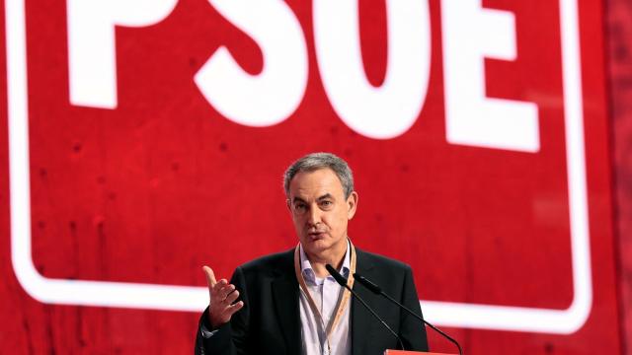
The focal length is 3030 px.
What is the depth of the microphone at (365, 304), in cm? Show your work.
Edge pixels: (326, 265), (404, 345)
Actual size parallel to the image plane ≈ 27.3 cm
Size in the image = √((404 - 326)² + (345 - 265)²) = 112 px
Depth = focal length × actual size / size in the image = 3030 × 27.3 / 112 = 738.6 cm
